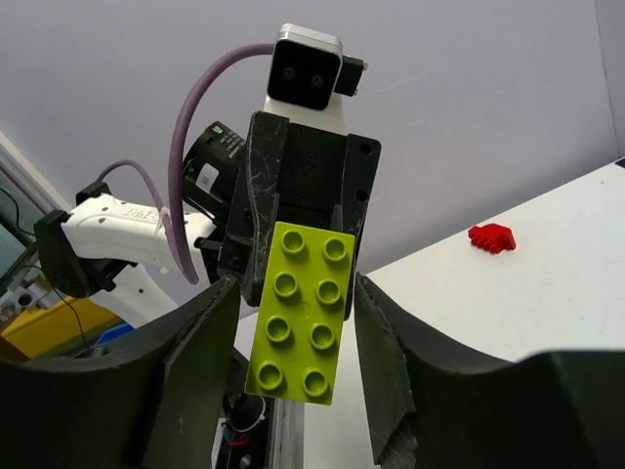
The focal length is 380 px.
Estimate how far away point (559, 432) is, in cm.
3.2
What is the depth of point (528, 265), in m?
0.618
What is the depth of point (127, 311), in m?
0.493
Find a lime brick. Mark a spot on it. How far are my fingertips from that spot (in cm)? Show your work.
Where the fingertips would meet: pixel (296, 282), depth ≈ 14.9 cm
Lime brick: pixel (294, 359), depth ≈ 14.0 cm
Ahead = object depth - fingertip depth = 14.0 - 14.9 = -0.9 cm
Right of the fingertips ≈ 0.0 cm
Down from the fingertips ≈ 2.7 cm
Straight-line distance = sqrt(ahead^2 + right^2 + down^2) = sqrt((-0.9)^2 + 0.0^2 + 2.7^2) = 2.8 cm
